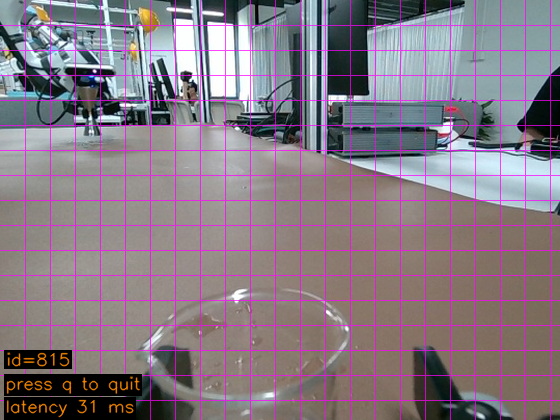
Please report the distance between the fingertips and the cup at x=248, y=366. 0.9 inches
